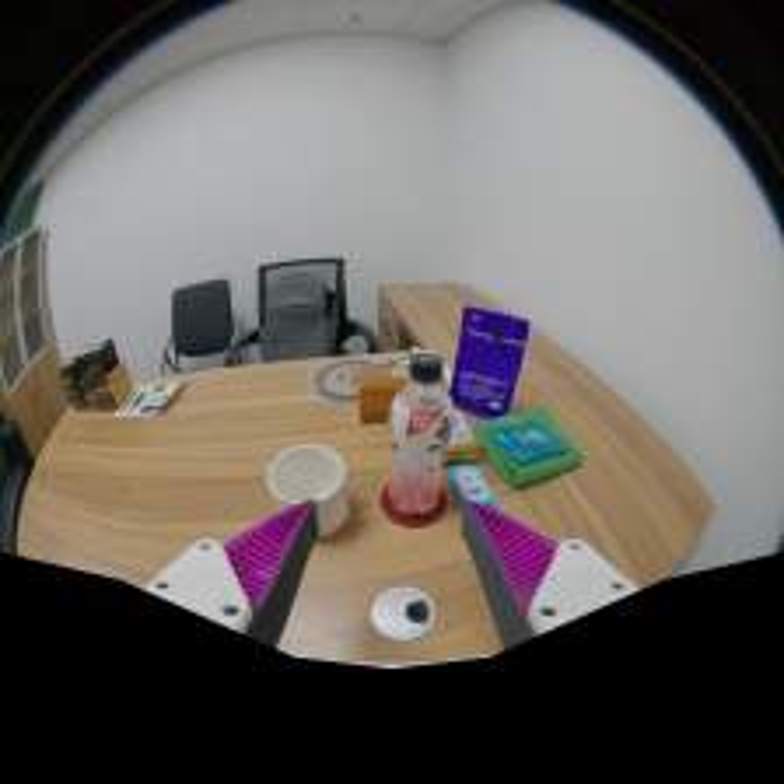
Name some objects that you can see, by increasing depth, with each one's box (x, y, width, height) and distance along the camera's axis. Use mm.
1. small white round lid: [371, 588, 63, 52], 260 mm
2. plastic drink bottle: [388, 354, 64, 160], 286 mm
3. white mug: [266, 444, 84, 92], 363 mm
4. dark red coaster: [382, 486, 66, 42], 378 mm
5. green cloth: [476, 410, 105, 76], 406 mm
6. blue and white packet: [448, 466, 46, 42], 406 mm
7. teal packet: [486, 420, 84, 46], 450 mm
8. black and brown box: [354, 364, 56, 60], 507 mm
9. purple pouch: [452, 308, 76, 112], 517 mm
10. magazine: [116, 382, 70, 34], 566 mm
11. black office chair: [228, 259, 150, 109], 1235 mm
12. black office chair: [161, 280, 73, 94], 1337 mm

